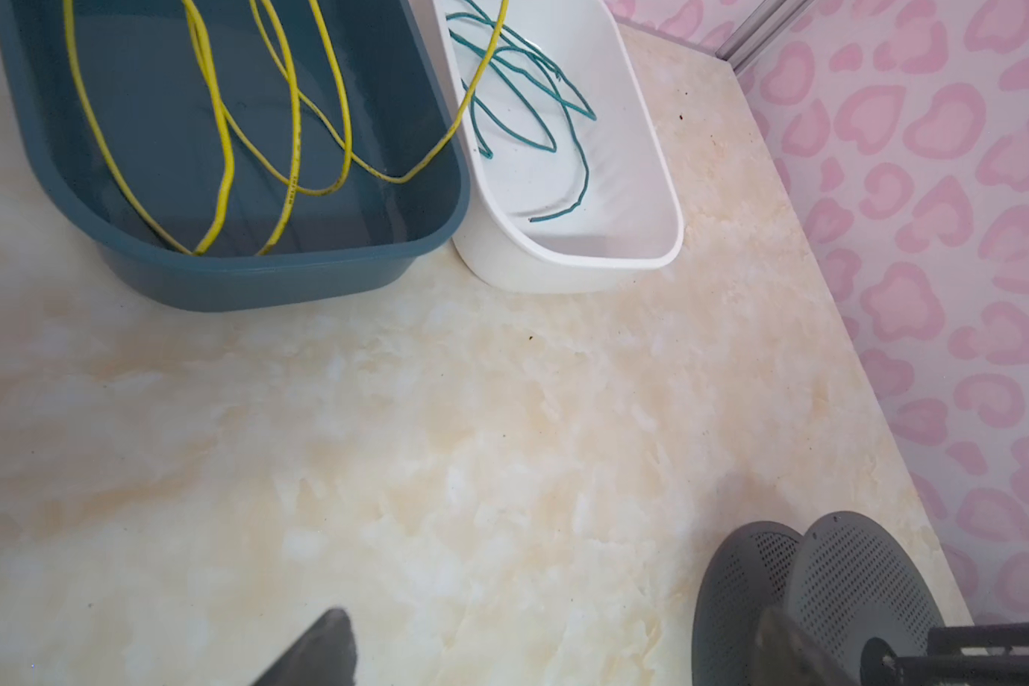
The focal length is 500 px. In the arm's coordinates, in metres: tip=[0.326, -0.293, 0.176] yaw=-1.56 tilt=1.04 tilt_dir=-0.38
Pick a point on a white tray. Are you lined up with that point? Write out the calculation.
White tray: at (574, 275)
Going straight down, the gripper lands at: (335, 630)
Offset right in the image ≈ 0.095 m
Offset up in the image ≈ 0.176 m
Image right, in the arm's axes = (cos(yaw), sin(yaw)) = (cos(-1.56), sin(-1.56)) = (0.011, -1.000)
Image up, in the arm's axes = (-sin(yaw), cos(yaw)) = (1.000, 0.011)
Move = offset right × image right + offset up × image up = 0.095 × (0.011, -1.000) + 0.176 × (1.000, 0.011) = (0.177, -0.093) m
Target = tip + move = (0.326, -0.293) + (0.177, -0.093) = (0.503, -0.386) m
Length of the move = √(0.177² + (-0.093)²) = 0.200 m
Lined up (within 0.02 m)? 0.200 ≥ 0.02, so no
